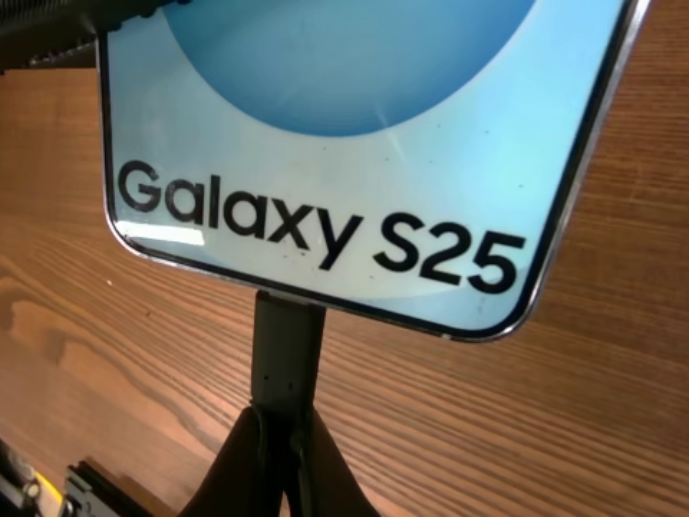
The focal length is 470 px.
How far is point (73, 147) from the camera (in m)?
0.53
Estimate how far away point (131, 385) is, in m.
0.46
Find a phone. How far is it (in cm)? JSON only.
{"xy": [350, 137], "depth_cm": 6.2}
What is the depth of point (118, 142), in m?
0.07
